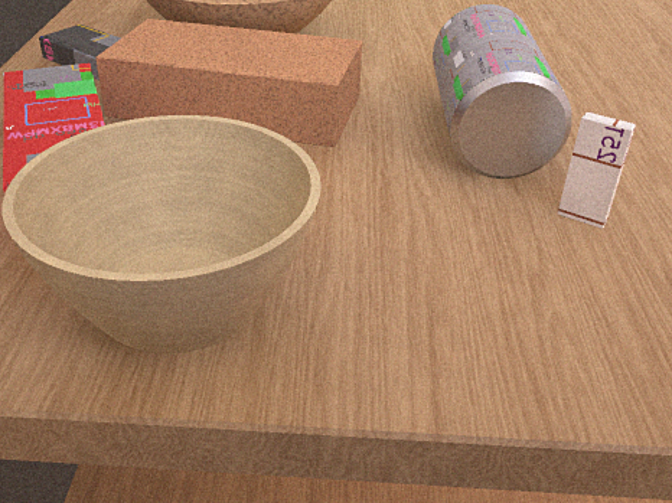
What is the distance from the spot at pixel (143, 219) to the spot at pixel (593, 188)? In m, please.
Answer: 0.227
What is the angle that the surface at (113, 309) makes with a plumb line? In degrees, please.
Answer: 22
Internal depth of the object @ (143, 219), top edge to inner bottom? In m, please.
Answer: 0.057
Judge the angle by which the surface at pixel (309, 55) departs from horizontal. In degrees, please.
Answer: 0
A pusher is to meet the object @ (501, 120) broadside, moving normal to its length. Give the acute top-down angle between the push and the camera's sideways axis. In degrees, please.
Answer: 0
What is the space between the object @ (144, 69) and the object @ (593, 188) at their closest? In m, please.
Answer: 0.138
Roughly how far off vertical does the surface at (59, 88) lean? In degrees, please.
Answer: 90
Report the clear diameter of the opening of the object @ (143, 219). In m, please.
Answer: 0.118
